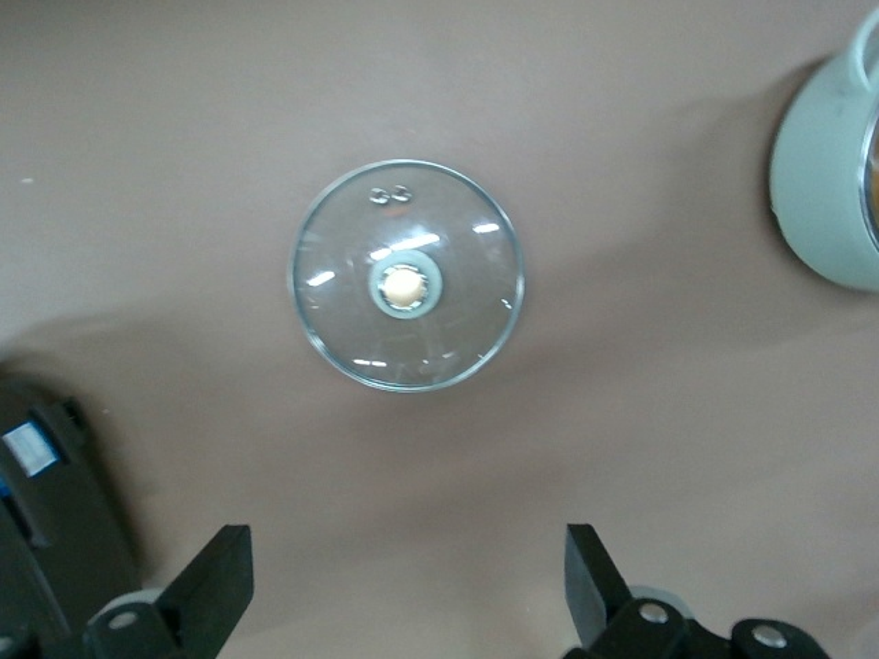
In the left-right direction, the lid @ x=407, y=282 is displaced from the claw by 2.4 cm to the left.
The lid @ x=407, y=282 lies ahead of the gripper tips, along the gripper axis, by 34.3 cm.
